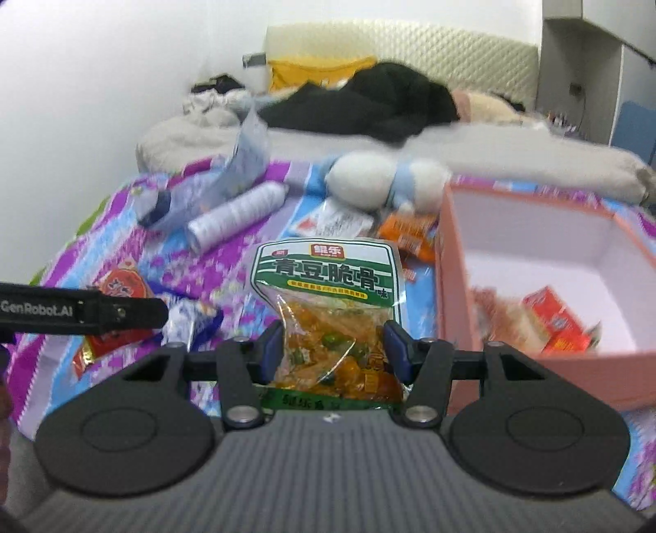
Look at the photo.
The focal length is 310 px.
* **Euclidean the open pink box at 545,254–the crumpled pale bag at 245,163:** 22 in
* **Euclidean the white cylinder at 235,213–the white-and-blue plush toy at 381,180:** 10 in
* **Euclidean point 122,107–the red carton at 557,320:** 67 in
* **Euclidean point 224,52–point 321,339:** 92 in
* **Euclidean point 305,98–point 570,98:** 78 in
* **Euclidean point 331,109–point 422,302:** 25 in
* **camera range to the white cylinder at 235,213:** 20 in
